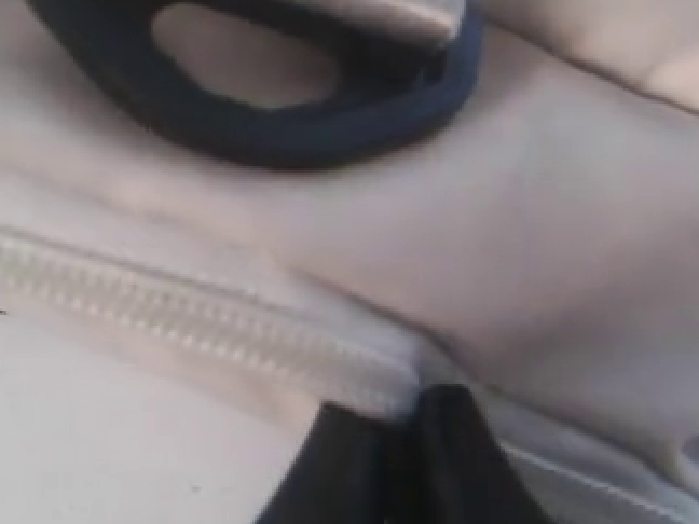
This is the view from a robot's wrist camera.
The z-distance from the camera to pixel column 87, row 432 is 25.8 centimeters.
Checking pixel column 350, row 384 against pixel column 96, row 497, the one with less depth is pixel column 350, row 384.
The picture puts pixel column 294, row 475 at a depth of 9.7 centimeters.
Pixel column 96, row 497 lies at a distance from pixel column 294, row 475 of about 17.5 centimeters.
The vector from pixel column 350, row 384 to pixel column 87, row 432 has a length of 16.0 centimeters.
